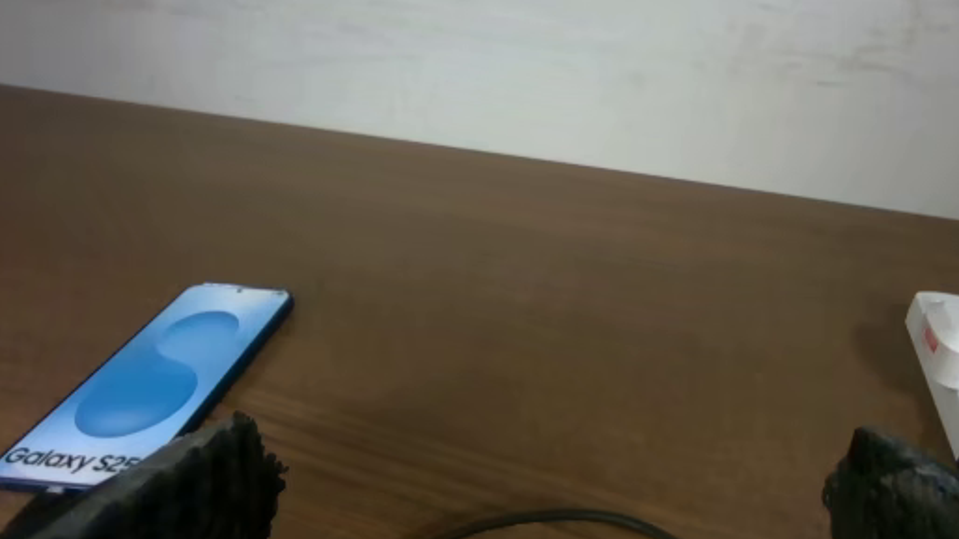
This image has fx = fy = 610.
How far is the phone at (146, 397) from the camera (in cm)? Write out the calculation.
True size ≈ 15.4 cm
Opposite edges: (47, 487), (265, 290)
Apparent size = √((265 − 47)² + (487 − 290)²) = 294 px
Depth = focal length × true size / apparent size = 610 × 15.4 / 294 = 32.0 cm
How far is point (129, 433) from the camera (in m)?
0.30
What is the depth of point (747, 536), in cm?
27.4
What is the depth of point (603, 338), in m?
0.39
